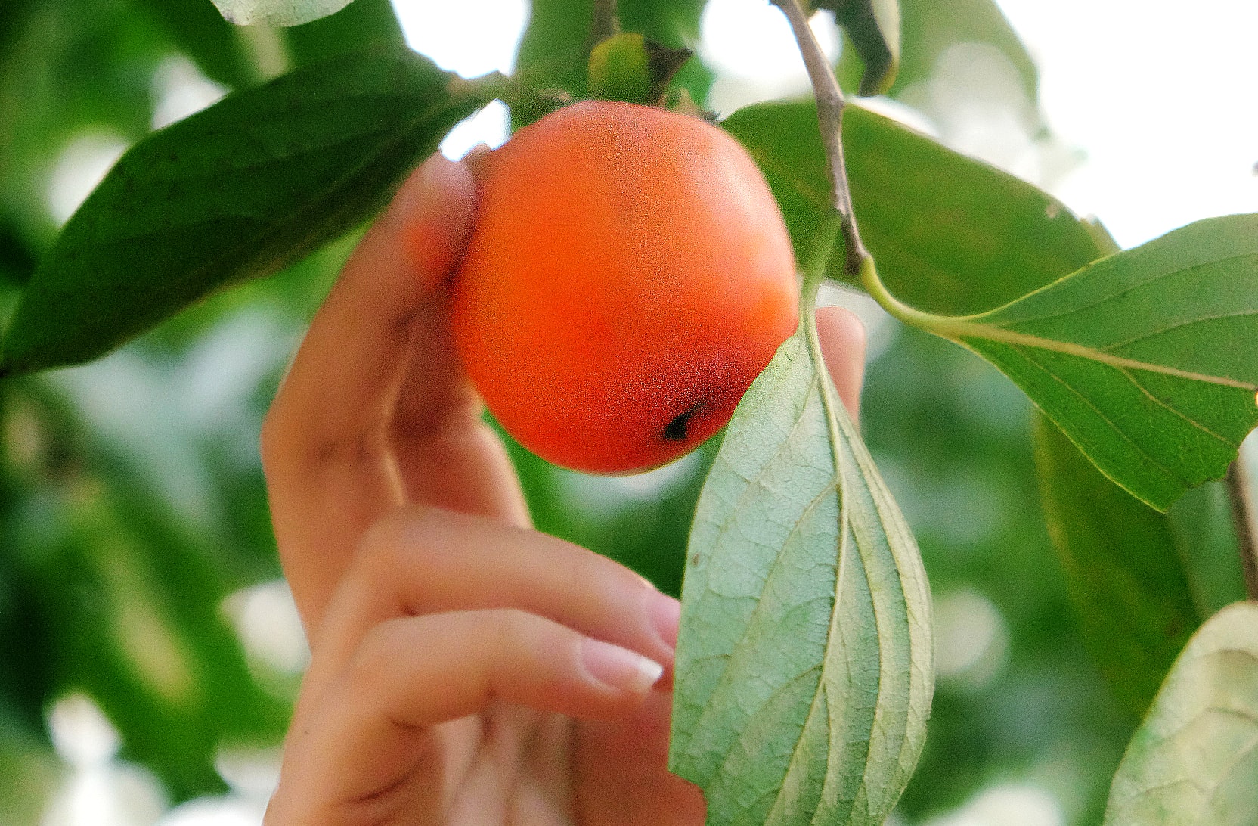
Estimate the real-world distance between the surface at (x=748, y=234) and the green leaf at pixel (x=916, y=209).
(A) 5.6 inches (B) 2.8 inches
B
Quick check: how far is the persimmon fruit at pixel (x=621, y=285) from the surface at (x=426, y=372)?
(A) 6.1 inches (B) 3.9 inches
B
is the green leaf at pixel (x=916, y=209) nearer to camera compared to the persimmon fruit at pixel (x=621, y=285)
(A) No (B) Yes
A
i need the depth for the surface at (x=426, y=372)
(A) 5.6 inches (B) 11.9 inches
B
please estimate depth for the surface at (x=748, y=234)
(A) 4.0 inches (B) 8.6 inches (C) 39.7 inches (D) 18.4 inches
B
